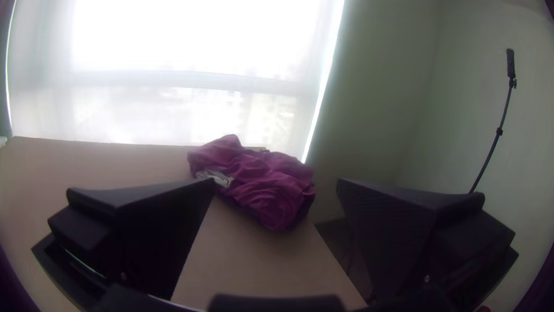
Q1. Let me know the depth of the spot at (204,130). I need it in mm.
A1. 791

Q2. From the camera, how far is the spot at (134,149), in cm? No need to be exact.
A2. 48

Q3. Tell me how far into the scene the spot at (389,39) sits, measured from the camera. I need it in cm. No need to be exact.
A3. 86

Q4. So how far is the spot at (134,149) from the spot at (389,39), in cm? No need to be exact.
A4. 123

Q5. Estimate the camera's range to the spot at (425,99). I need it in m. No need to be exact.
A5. 1.13

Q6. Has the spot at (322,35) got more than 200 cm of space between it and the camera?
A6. Nope

